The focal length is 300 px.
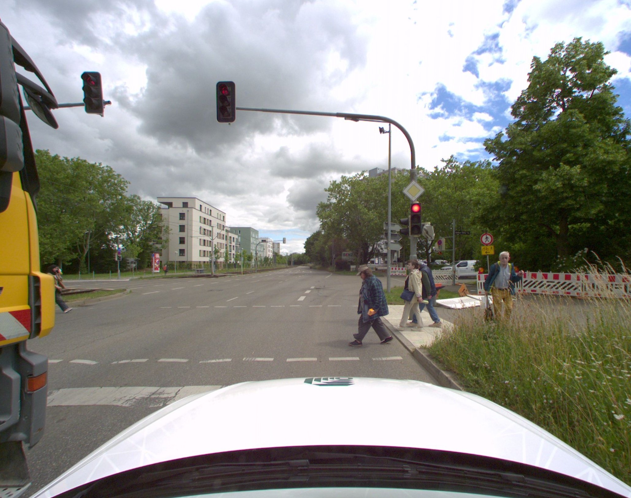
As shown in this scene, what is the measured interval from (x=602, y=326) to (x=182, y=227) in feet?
257

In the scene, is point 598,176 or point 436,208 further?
point 436,208

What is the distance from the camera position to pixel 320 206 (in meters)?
44.4

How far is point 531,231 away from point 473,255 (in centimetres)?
370

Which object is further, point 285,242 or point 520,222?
point 285,242

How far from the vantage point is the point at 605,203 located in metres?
12.6

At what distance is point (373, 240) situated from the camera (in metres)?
43.7

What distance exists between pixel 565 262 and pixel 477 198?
6.26m

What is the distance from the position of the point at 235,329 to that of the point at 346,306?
4.85 m

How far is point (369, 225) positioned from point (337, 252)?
20922 mm

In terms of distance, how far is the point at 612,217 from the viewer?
1395 cm

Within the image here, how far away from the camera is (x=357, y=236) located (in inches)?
1980

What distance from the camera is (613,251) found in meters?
13.7

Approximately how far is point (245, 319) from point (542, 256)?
15.9 metres

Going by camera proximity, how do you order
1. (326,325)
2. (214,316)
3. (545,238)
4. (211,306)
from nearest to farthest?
(326,325) → (214,316) → (211,306) → (545,238)

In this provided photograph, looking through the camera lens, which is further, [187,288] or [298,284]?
[298,284]

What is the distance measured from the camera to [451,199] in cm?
3196

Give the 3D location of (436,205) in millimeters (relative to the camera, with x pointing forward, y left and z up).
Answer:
(34008, -13815, 4845)

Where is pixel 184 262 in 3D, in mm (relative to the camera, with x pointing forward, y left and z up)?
(72351, 31312, -3424)

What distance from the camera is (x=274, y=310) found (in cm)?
992

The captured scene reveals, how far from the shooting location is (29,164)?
4.97ft

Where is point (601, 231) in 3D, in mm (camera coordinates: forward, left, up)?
(14576, -14320, 840)

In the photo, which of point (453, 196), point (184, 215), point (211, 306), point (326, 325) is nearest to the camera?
point (326, 325)
